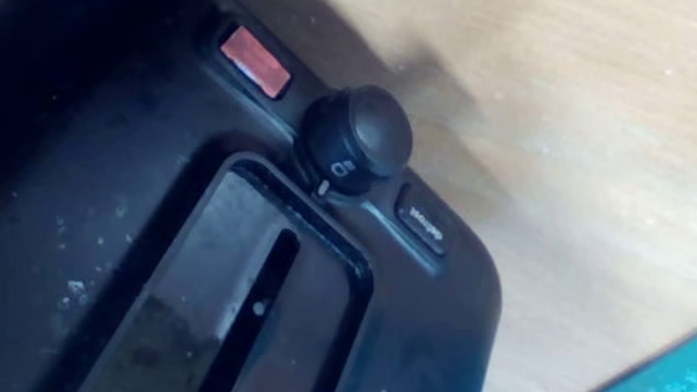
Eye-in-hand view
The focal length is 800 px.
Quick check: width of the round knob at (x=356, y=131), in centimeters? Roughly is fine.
4 cm or so.

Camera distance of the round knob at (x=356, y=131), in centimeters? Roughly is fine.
28 cm.

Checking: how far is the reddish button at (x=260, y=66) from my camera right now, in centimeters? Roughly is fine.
Estimated at 29 cm.

